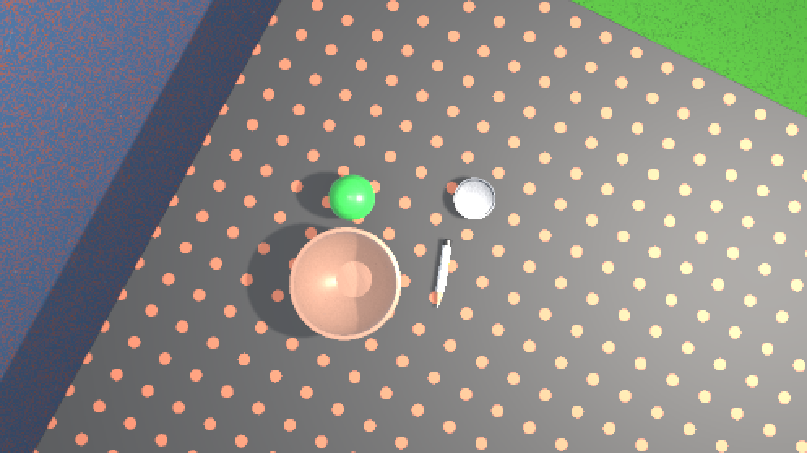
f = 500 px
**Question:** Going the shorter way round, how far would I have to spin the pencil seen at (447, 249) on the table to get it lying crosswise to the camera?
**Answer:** approx. 81 deg

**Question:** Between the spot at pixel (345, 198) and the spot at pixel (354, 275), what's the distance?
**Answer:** approx. 11 centimetres

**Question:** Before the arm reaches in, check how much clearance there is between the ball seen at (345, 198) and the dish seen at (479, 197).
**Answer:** approx. 10 centimetres

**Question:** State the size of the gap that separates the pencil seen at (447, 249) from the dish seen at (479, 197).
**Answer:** approx. 3 centimetres

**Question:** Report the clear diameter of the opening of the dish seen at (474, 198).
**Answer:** approx. 5 centimetres

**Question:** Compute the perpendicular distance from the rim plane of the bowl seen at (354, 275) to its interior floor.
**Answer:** approx. 5 centimetres

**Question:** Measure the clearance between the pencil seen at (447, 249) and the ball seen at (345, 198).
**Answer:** approx. 10 centimetres

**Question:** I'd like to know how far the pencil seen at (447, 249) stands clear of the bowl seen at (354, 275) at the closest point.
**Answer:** approx. 6 centimetres

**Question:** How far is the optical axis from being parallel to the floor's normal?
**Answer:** approx. 6 deg

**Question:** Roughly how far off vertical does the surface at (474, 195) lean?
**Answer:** approx. 90 deg

